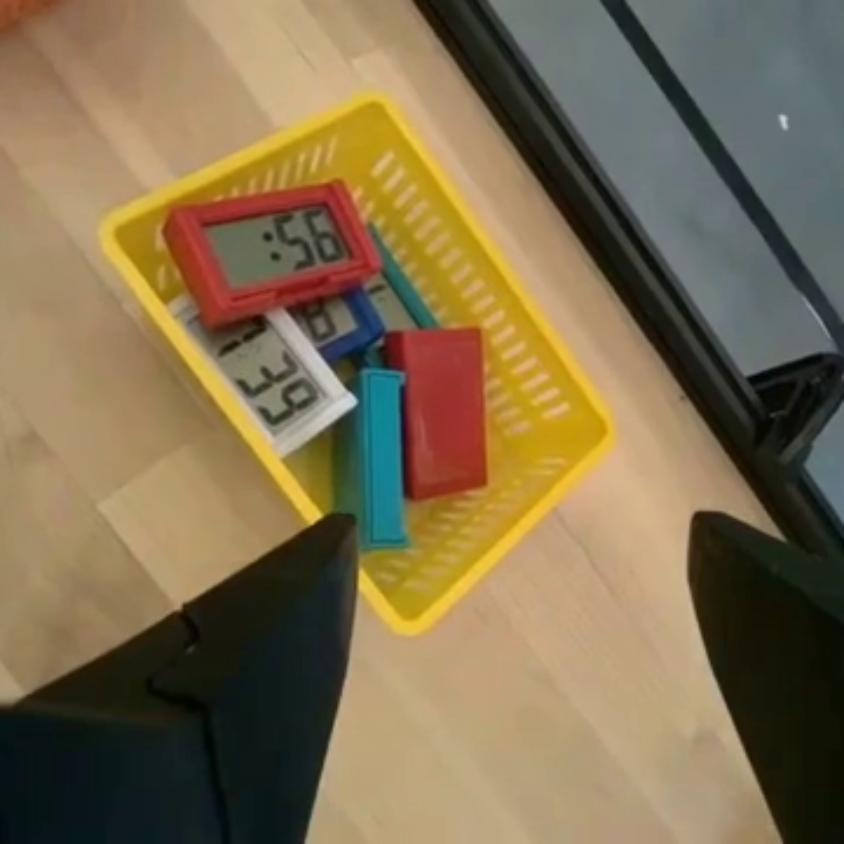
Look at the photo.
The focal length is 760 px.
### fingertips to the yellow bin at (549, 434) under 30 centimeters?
yep

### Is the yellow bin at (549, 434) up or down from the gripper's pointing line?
down

